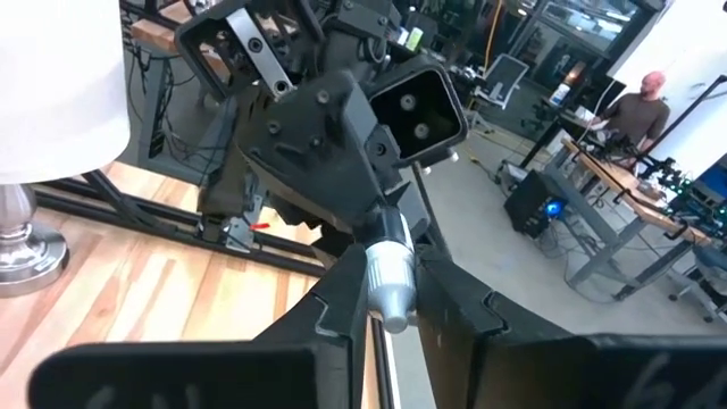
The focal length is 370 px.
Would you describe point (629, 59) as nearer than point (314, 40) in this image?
No

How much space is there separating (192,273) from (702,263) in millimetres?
4970

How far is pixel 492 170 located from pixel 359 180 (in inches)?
190.72

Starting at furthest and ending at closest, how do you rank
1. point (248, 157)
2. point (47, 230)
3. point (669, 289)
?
1. point (669, 289)
2. point (47, 230)
3. point (248, 157)

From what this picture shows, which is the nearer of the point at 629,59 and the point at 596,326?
the point at 596,326

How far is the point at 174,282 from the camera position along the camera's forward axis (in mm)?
660

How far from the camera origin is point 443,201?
11.151ft

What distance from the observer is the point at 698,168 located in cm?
397.0

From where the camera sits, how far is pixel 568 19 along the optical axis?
4709mm

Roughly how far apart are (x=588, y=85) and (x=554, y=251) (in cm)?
210.0

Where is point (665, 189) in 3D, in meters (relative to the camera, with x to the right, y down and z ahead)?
(2.841, -0.119, 3.401)

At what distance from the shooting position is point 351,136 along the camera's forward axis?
0.443ft

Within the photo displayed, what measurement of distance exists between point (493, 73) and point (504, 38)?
1.563 ft

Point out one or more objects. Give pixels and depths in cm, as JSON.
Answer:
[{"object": "small whitish food coloring bottle", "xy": [389, 278], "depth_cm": 9.6}]

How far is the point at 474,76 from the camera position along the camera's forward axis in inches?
187.52

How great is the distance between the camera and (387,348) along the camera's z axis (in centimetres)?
73.0

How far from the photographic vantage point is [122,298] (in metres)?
0.596

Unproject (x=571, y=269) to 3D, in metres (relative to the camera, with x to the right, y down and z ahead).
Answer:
(1.949, 0.625, 3.377)
